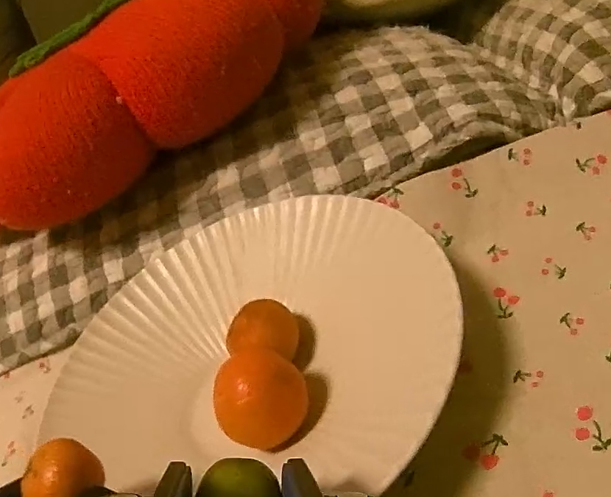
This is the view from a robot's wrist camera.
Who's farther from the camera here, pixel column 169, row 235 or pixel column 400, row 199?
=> Pixel column 169, row 235 is further.
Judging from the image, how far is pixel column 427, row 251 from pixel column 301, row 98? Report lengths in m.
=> Close to 0.195 m.
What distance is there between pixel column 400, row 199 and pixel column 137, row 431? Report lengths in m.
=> About 0.186 m, straight-line.
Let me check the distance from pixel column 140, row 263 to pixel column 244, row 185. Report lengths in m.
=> I'd say 0.085 m.
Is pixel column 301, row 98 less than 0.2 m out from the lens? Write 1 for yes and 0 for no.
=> 0
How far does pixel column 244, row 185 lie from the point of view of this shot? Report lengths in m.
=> The camera is 0.350 m from pixel column 244, row 185.
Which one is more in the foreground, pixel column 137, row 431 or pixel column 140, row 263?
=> The nearer one is pixel column 137, row 431.
